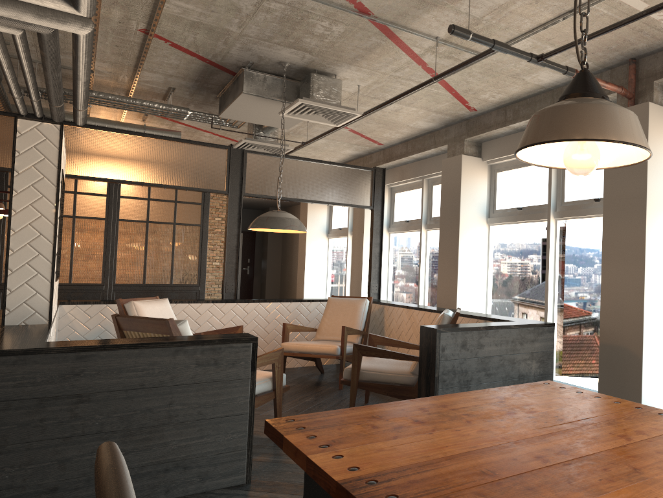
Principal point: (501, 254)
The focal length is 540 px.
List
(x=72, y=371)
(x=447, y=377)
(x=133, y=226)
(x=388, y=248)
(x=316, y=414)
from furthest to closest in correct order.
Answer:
(x=388, y=248)
(x=133, y=226)
(x=447, y=377)
(x=72, y=371)
(x=316, y=414)

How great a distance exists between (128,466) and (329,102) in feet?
11.5

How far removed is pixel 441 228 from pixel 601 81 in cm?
324

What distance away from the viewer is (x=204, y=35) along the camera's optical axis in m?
4.40

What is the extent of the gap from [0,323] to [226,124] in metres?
3.63

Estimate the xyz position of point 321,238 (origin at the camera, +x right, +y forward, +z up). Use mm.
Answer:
(-3750, 11164, 321)

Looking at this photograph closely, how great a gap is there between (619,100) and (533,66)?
83 cm

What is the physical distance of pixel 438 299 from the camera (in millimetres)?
6905

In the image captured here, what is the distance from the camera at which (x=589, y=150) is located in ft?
4.56

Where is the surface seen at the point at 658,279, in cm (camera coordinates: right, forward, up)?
(129, 447, -20)

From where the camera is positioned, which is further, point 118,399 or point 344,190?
point 344,190

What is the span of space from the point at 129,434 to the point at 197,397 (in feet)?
1.08

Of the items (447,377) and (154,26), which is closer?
(447,377)

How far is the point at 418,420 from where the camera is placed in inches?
64.0

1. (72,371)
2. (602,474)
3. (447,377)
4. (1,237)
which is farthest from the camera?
(1,237)

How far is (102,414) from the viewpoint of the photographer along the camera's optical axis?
2650 millimetres

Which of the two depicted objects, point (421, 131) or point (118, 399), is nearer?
point (118, 399)

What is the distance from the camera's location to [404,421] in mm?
1614

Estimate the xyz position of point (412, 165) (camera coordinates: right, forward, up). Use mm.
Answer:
(-1378, 8260, 1359)

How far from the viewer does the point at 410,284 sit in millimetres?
8490

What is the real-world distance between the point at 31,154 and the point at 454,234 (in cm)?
408

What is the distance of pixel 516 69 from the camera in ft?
16.2

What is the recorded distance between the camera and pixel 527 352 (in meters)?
4.37
